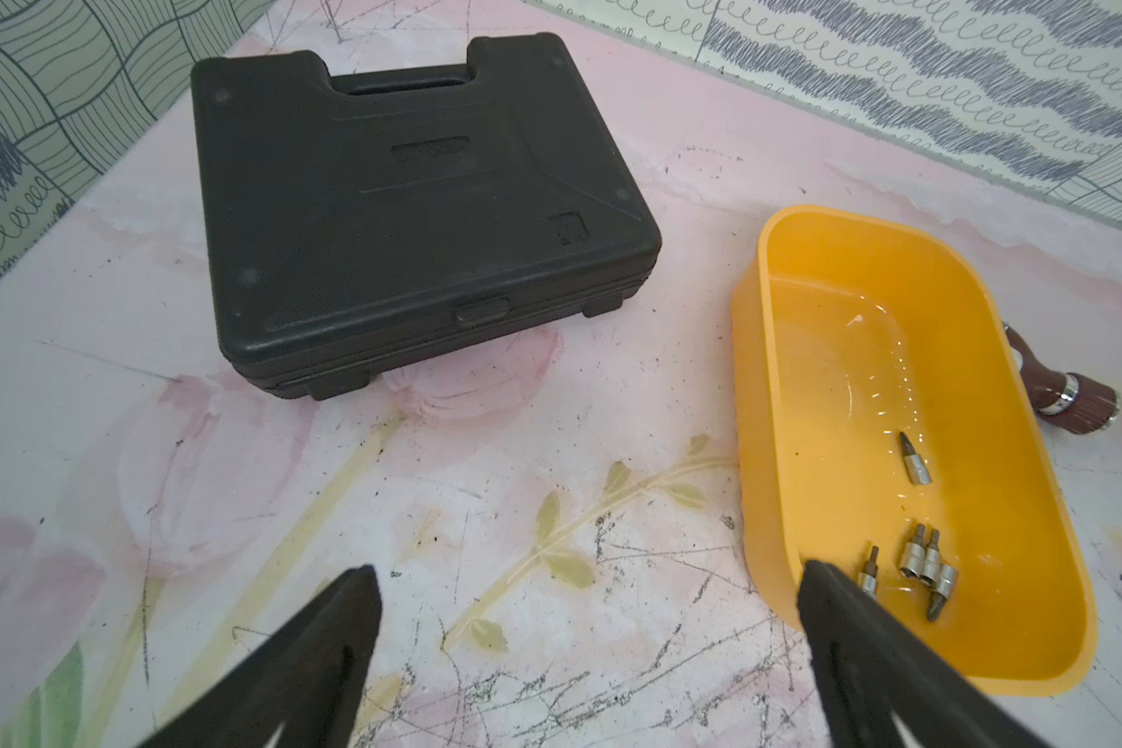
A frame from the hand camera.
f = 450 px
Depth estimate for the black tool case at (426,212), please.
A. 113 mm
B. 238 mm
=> B.
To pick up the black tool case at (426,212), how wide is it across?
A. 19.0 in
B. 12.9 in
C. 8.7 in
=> C.
